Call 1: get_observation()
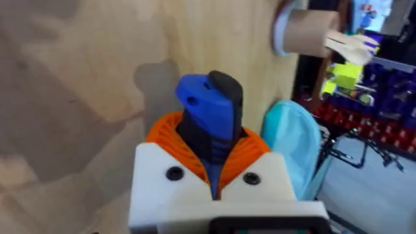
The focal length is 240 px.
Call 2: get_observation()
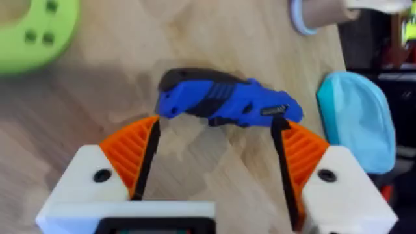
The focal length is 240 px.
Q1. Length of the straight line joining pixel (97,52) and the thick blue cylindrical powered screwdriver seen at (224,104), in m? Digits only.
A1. 0.11

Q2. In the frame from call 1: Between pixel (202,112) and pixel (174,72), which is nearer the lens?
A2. pixel (202,112)

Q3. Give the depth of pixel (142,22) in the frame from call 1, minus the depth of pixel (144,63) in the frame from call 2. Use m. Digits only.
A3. -0.05

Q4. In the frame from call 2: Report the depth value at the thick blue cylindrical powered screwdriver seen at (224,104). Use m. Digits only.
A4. 0.23

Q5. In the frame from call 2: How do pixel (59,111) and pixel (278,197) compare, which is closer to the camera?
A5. pixel (59,111)

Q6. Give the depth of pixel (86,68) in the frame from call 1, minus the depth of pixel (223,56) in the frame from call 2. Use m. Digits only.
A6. -0.12

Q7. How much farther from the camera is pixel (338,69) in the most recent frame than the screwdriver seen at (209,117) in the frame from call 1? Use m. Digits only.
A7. 0.31

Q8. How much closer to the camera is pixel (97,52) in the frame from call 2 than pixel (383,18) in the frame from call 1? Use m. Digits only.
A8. 1.11

